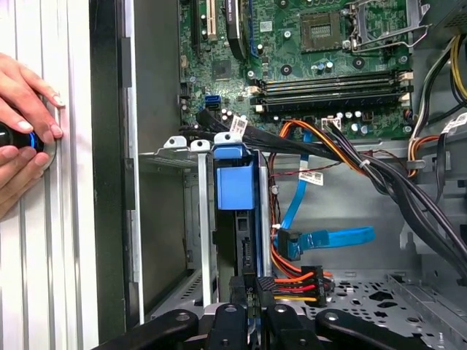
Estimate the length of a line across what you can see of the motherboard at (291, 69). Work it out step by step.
True span ≈ 24.2 cm
Endpoints: (181, 69), (410, 69)
Span in the image = 410 - 181 = 229 px
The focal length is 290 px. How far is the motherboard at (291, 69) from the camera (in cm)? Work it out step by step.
Distance from the camera = focal length * true span / span in the image = 290 * 24.2 / 229 = 30.6 cm
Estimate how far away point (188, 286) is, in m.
0.261
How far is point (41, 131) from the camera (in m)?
0.352
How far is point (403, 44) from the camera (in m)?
0.284
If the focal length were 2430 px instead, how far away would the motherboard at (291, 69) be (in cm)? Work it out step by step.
Distance from the camera = focal length * true span / span in the image = 2430 * 24.2 / 229 = 256.8 cm
